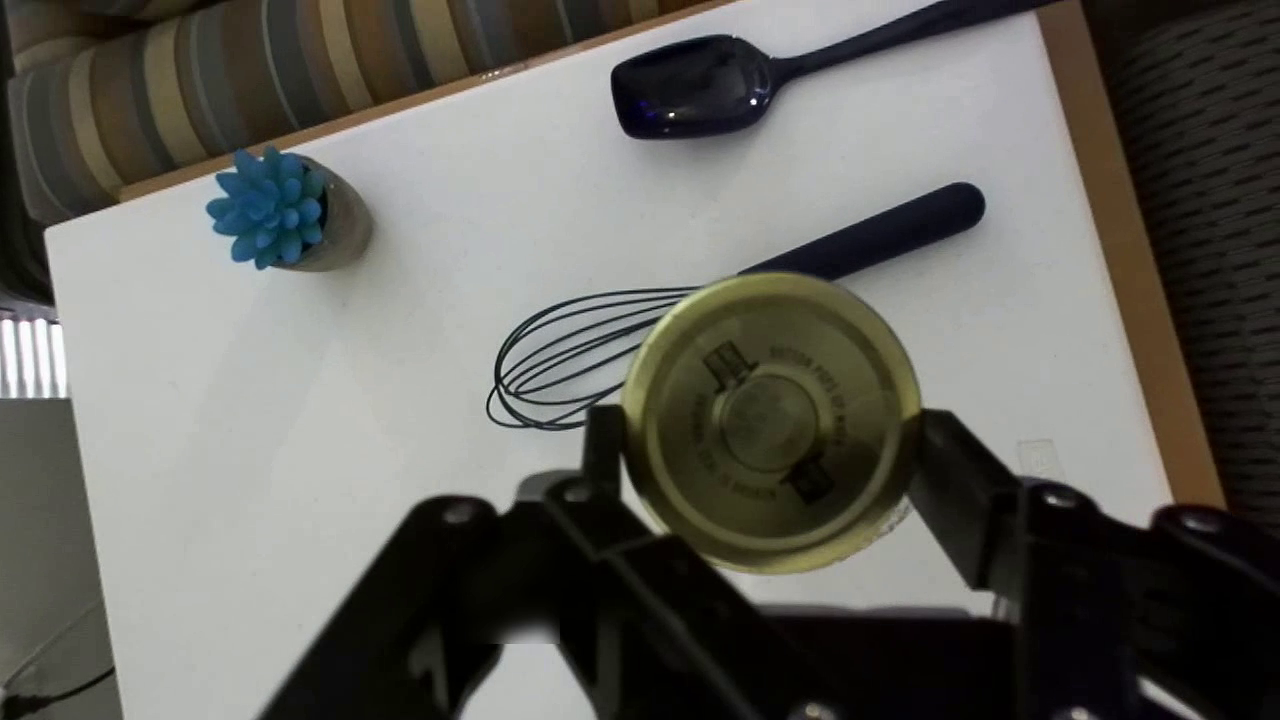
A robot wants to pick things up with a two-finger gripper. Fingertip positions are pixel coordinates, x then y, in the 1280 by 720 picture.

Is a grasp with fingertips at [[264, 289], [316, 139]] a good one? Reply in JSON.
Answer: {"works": true}

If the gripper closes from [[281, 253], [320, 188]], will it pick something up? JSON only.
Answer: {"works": false, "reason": "too_narrow"}

